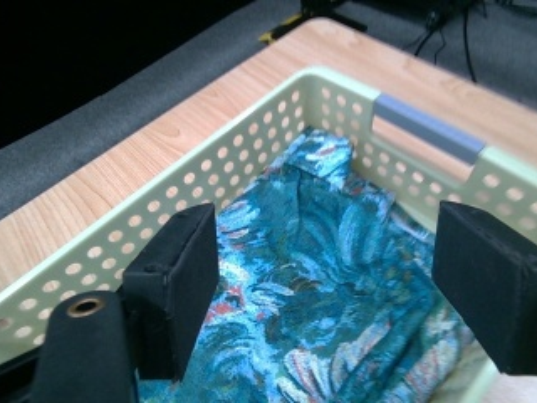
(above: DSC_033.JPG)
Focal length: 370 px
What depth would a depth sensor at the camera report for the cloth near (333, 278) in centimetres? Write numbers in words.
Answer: Twenty-four centimetres.
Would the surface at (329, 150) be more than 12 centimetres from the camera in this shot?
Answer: Yep.
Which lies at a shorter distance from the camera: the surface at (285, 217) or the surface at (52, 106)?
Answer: The surface at (285, 217).
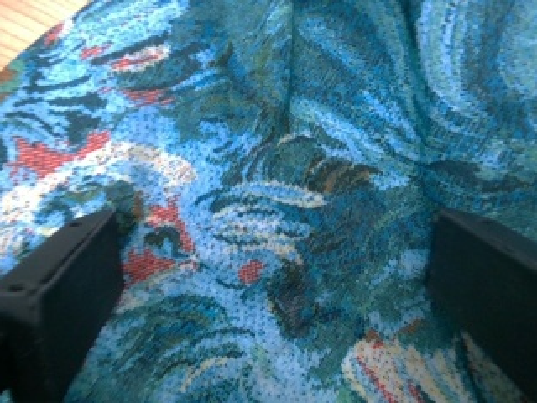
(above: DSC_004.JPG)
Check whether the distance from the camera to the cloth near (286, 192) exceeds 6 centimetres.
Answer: Yep.
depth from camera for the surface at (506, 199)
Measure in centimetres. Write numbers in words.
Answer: Ten centimetres.
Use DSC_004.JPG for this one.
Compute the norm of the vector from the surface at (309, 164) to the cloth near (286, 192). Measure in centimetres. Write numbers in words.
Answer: One centimetre.
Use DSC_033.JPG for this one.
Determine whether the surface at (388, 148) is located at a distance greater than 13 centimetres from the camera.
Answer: Yep.
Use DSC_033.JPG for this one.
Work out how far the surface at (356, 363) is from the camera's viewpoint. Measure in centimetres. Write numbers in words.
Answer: Twenty centimetres.
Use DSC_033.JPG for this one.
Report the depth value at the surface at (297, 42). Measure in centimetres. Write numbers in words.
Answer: Forty-four centimetres.
